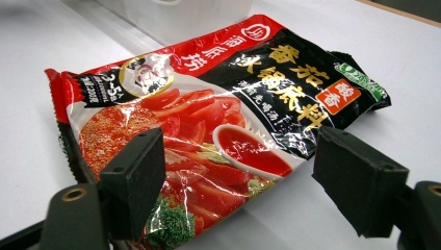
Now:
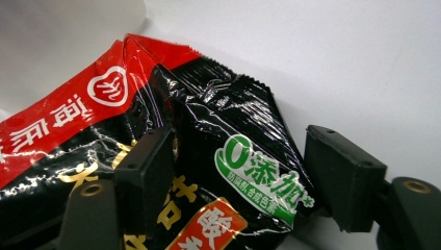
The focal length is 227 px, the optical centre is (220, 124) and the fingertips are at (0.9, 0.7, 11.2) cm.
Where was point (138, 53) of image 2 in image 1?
[270, 22]
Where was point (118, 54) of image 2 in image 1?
[259, 19]
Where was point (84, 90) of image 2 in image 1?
[240, 32]
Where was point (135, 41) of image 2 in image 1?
[267, 17]
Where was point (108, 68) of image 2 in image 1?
[252, 24]
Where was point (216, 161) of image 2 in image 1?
[335, 68]
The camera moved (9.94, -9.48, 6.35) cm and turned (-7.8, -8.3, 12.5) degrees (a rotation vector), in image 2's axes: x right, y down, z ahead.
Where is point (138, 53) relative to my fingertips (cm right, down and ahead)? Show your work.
In image 1: (270, 22)
Lens distortion: small
Corrected for the turn = (270, 22) rotated by (7.8, 8.3, -12.5) degrees = (281, -36)
Parallax in x = 281 - 138 = 143 px
Pixels from centre = 281 - 220 = 61 px
Depth = (focal length × move right - pixels from centre × move ahead) / parallax = (227 × 9.94 - 61 × 6.35) / 143 = (2256.38 - 387.35) / 143 = 1869.03 / 143 = 13.1 cm
Right of the camera = (x - centre x) × depth / focal length = (138 - 220) × 13.1 / 227 = -4.7 cm
Down from the camera = (y - centre y) × depth / focal length = (53 - 124) × 13.1 / 227 = -4.1 cm
Offset = (right, down, depth) - fingertips = (-4.7, -4.1, 13.1) - (0.9, 0.7, 11.2) = (-5.6, -4.8, 1.9) cm
Would the fingertips close on that exact spot? no
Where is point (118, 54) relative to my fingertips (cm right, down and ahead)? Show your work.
In image 1: (259, 19)
Lens distortion: small
Corrected for the turn = (259, 19) rotated by (7.8, 8.3, -12.5) degrees = (268, -36)
Parallax in x = 268 - 118 = 150 px
Pixels from centre = 268 - 220 = 48 px
Depth = (focal length × move right - pixels from centre × move ahead) / parallax = (227 × 9.94 - 48 × 6.35) / 150 = (2256.38 - 304.8) / 150 = 1951.58 / 150 = 13.0 cm
Right of the camera = (x - centre x) × depth / focal length = (118 - 220) × 13.0 / 227 = -5.8 cm
Down from the camera = (y - centre y) × depth / focal length = (54 - 124) × 13.0 / 227 = -4.0 cm
Offset = (right, down, depth) - fingertips = (-5.8, -4.0, 13.0) - (0.9, 0.7, 11.2) = (-6.7, -4.7, 1.8) cm
Would the fingertips close on that exact spot? no
